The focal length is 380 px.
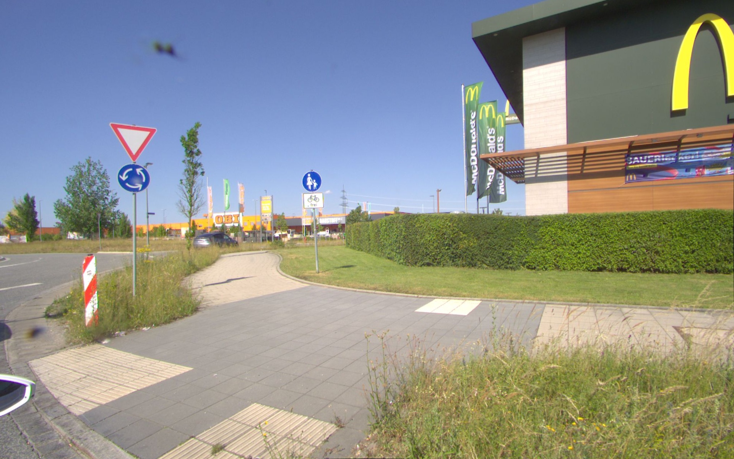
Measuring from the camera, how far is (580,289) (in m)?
7.47

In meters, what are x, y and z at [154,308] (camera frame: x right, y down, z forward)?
(-3.53, 1.14, 6.22)

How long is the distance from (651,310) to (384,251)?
1071 cm

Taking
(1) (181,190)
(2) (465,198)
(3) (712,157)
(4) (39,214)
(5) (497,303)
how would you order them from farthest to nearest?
(4) (39,214) → (2) (465,198) → (1) (181,190) → (3) (712,157) → (5) (497,303)

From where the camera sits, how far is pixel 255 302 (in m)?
7.49

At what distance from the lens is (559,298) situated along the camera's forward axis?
6645mm

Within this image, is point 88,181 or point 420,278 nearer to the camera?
point 420,278

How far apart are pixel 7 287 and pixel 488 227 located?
12.6 metres

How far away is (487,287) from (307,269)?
19.6 ft

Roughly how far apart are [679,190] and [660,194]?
544 millimetres

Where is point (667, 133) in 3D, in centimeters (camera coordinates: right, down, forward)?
(1004, -331, 1256)

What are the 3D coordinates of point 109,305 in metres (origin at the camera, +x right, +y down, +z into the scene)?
(-3.97, 1.03, 5.78)

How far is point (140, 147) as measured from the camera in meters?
7.93

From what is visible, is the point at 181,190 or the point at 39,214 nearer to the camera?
the point at 181,190

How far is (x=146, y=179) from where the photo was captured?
796 centimetres

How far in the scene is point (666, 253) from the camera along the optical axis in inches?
341

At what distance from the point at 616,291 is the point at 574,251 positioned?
2698 mm

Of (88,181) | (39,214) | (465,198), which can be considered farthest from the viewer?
(39,214)

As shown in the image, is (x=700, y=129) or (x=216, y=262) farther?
(x=216, y=262)

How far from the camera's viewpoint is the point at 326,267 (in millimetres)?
12745

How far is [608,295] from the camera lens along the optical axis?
22.3 feet

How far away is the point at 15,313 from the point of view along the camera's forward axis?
6781 millimetres

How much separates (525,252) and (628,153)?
725 centimetres
